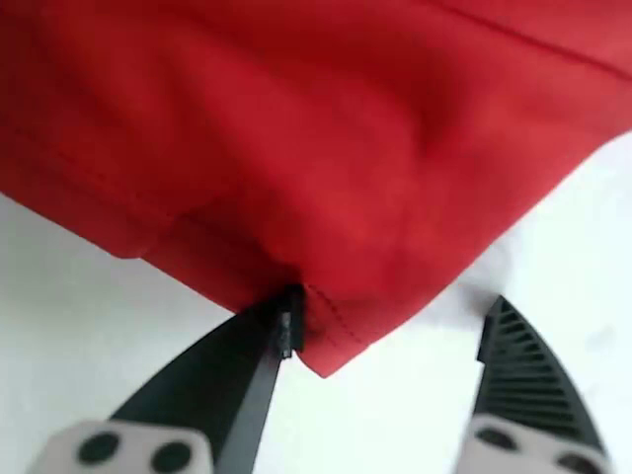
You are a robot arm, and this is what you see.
The spot at pixel (191, 364) is how far from the spot at pixel (234, 363)? [cm]
0.9 cm.

For this image, determine the depth of the spot at pixel (191, 364).
1: 9.6 cm
2: 20.8 cm
3: 96.9 cm
4: 44.9 cm
1

From where the camera sits, does the spot at pixel (18, 443) lie nearer than the spot at pixel (540, 417)?
1: Yes
2: No
2

